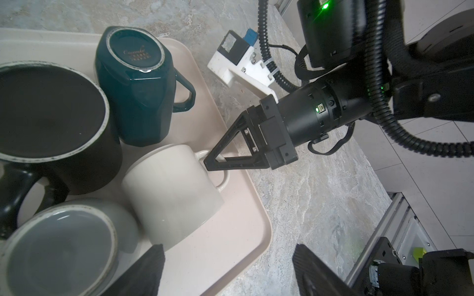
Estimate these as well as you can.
TCP lateral offset to the white mug at pixel <169, 194> - left by 5.7 centimeters
the teal mug at pixel <135, 84> distance from fingertips - 14.6 centimeters
gap fingertips the black mug at pixel <51, 123> - 14.9 centimeters
